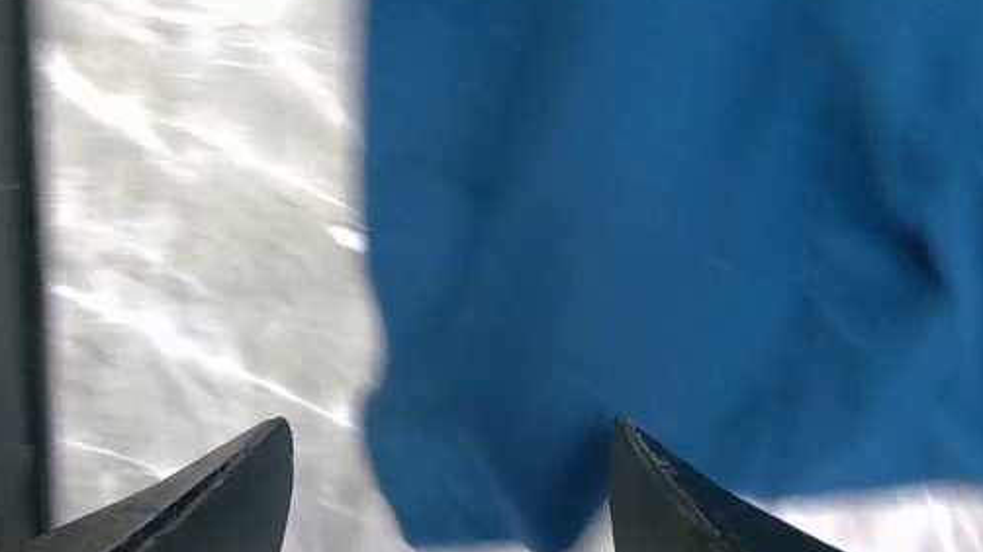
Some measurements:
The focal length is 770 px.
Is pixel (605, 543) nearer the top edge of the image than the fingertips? No.
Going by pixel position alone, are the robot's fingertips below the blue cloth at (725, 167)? Yes.
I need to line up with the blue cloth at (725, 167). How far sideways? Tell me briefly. Looks like 6.5 cm right.
